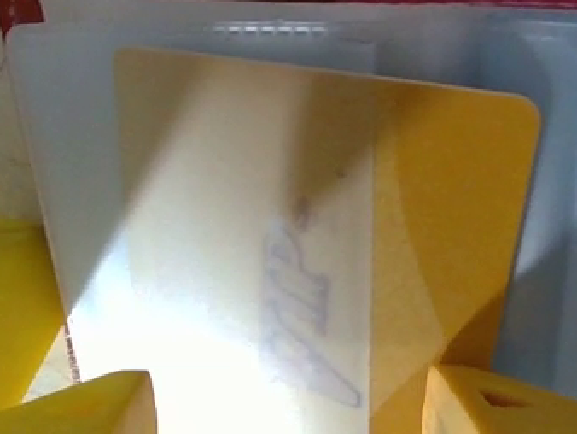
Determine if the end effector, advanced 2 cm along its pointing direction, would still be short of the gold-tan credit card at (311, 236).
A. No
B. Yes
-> A. No
